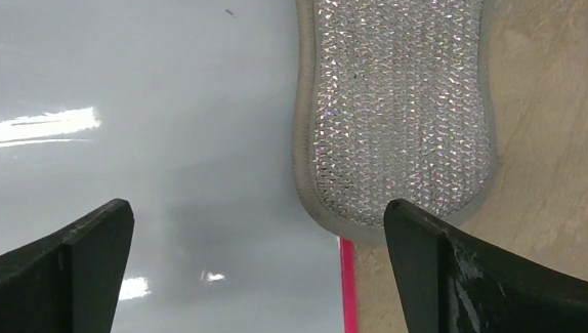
1. Measure the straight-line distance from point (351, 18) to point (218, 114). [metres]
0.067 metres
2. what's the real distance point (465, 262) to point (185, 29)
[metres]
0.134 metres
3. Give me the range from the camera to point (351, 18). [metres]
0.183 metres
4. Say the depth of point (279, 101). [metres]
0.185 metres
5. What depth does the camera see point (465, 262) at? [metres]
0.095 metres
6. Work out how far point (499, 79) is from point (564, 79). [metres]
0.032 metres
